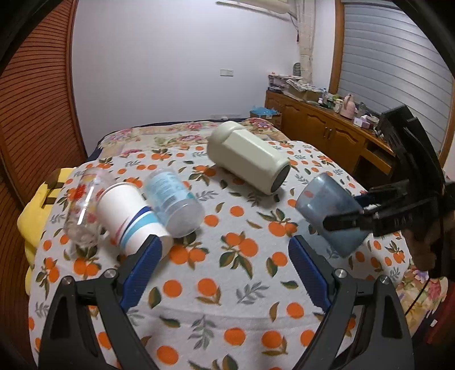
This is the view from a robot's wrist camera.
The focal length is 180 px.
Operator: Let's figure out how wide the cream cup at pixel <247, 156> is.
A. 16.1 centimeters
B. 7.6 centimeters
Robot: B
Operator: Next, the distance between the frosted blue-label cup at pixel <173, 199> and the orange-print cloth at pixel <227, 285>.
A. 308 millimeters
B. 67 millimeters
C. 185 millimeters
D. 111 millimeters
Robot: D
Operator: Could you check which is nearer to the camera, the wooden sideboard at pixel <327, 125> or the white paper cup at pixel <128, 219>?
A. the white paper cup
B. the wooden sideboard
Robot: A
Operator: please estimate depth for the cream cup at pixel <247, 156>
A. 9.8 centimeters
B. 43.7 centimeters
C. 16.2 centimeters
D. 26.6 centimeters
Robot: D
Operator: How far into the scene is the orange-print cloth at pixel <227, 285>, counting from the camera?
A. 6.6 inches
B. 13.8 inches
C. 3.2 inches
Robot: A
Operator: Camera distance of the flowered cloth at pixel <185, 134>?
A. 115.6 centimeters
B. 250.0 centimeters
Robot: A
